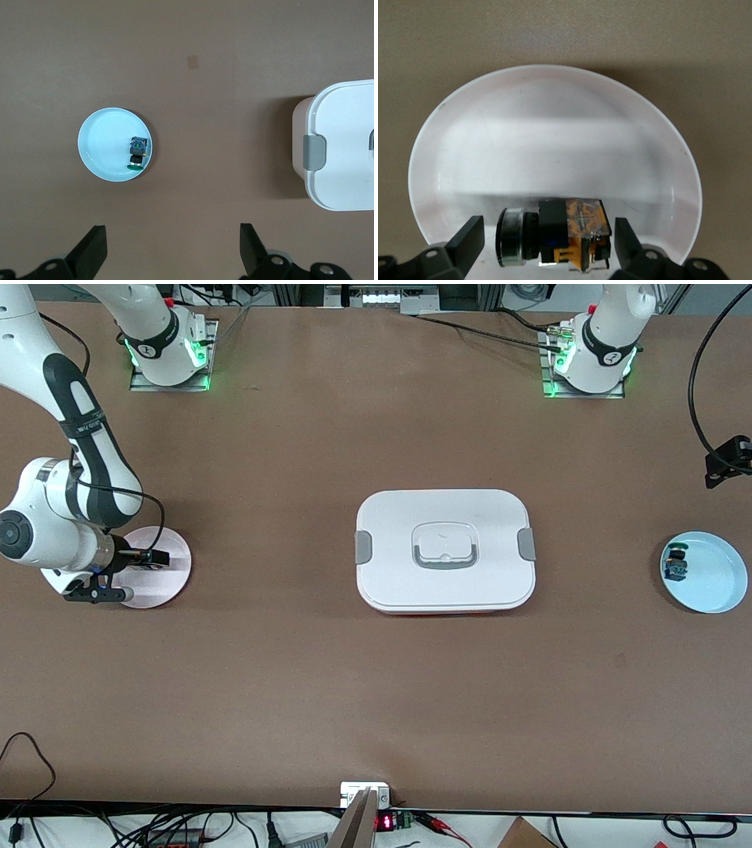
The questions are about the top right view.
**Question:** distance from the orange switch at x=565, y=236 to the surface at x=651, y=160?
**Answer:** About 3 inches.

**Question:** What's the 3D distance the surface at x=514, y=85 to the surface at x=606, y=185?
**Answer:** About 3 inches.

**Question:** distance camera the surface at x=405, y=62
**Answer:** About 6 inches.

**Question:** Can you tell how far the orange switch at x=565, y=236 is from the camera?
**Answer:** About 5 inches.

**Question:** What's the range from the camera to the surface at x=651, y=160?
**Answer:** About 6 inches.

